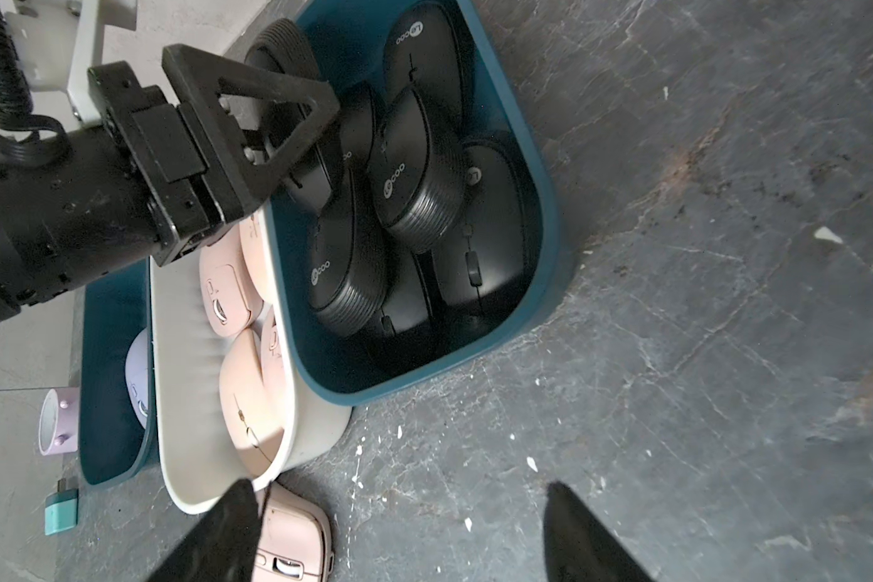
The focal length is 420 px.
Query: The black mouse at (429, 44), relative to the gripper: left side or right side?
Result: My answer: right.
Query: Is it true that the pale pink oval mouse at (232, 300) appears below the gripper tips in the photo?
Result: No.
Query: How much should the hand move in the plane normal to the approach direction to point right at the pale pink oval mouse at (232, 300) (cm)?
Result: The gripper should go 14.6 cm to the left and 9.9 cm down.
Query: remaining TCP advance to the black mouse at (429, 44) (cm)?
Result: Estimated 22.4 cm.
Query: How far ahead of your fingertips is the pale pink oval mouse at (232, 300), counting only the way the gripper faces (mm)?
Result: That'd be 239 mm.
